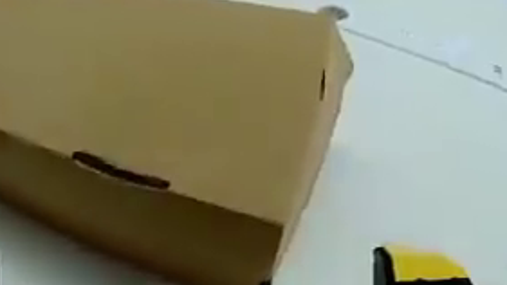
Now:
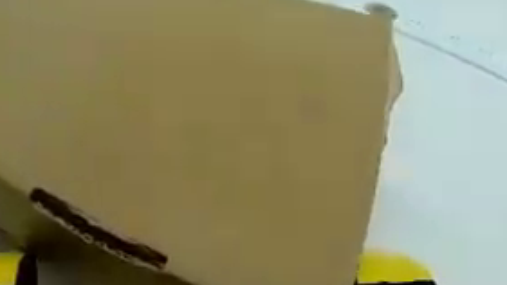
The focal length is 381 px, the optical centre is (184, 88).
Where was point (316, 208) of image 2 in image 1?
[179, 160]
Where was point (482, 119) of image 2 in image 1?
[422, 107]
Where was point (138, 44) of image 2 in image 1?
[80, 54]
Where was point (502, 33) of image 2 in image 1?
[460, 26]
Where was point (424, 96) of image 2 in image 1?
[363, 88]
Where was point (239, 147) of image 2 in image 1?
[134, 121]
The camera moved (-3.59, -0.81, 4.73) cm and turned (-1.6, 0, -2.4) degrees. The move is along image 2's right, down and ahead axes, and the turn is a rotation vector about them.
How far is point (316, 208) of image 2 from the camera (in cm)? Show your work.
In image 1: (179, 160)
Lens distortion: too large to triangulate
Estimated depth: about 8.7 cm
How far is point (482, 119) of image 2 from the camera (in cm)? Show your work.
In image 1: (422, 107)
Lens distortion: too large to triangulate
Estimated depth: about 23.8 cm
